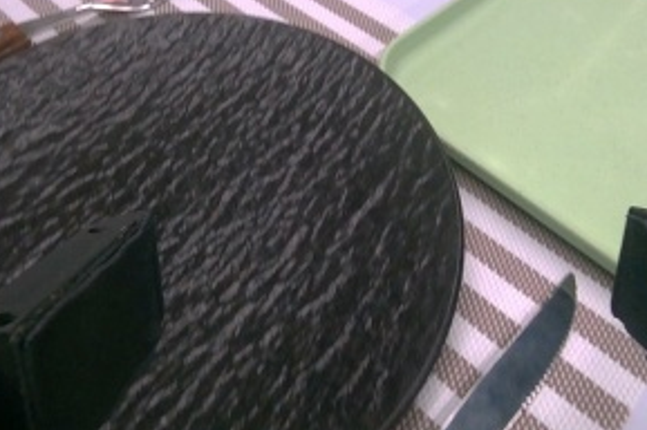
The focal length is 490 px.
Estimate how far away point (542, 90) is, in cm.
22.7
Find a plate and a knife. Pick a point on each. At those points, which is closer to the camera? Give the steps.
Plate: at (211, 119), depth ≈ 20.2 cm
Knife: at (484, 415), depth ≈ 15.0 cm
Compare the depths: 15.0 < 20.2
Answer: knife
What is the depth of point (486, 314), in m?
0.17
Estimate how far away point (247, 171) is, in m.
0.19
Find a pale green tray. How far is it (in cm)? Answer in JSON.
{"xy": [603, 77], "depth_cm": 23.3}
